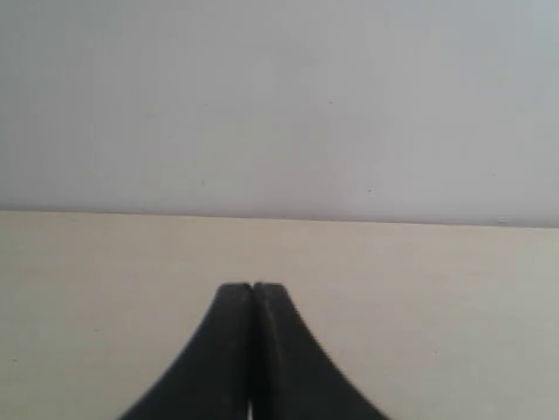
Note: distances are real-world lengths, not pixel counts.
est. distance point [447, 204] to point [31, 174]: 23.7 inches.
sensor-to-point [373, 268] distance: 27.8 inches.
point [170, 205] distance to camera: 29.6 inches.
